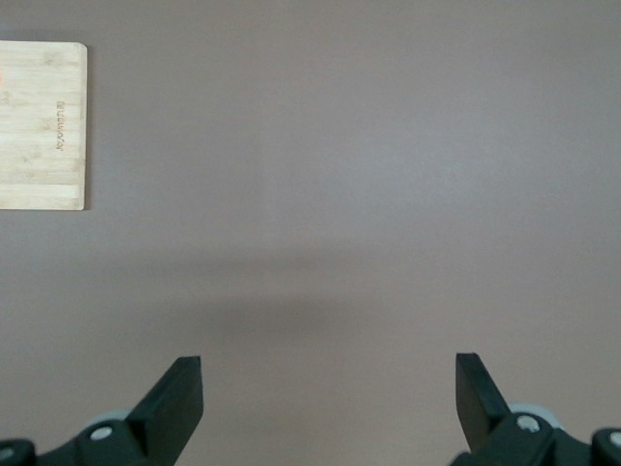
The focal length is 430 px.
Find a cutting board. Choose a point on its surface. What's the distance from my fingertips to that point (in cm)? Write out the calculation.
Where the fingertips would meet: at (329, 360), depth ~ 16.4 cm
Cutting board: at (41, 75), depth ~ 60.7 cm
Forward = object depth - fingertip depth = 60.7 - 16.4 = 44.3 cm
Right of the fingertips ~ -43.9 cm
Down from the fingertips ~ -24.4 cm
Distance = sqrt(forward**2 + right**2 + down**2) = sqrt(44.3**2 + (-43.9)**2 + (-24.4)**2) = 67.0 cm
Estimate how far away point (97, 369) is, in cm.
62.3
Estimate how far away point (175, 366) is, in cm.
13.7
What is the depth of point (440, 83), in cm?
62.2
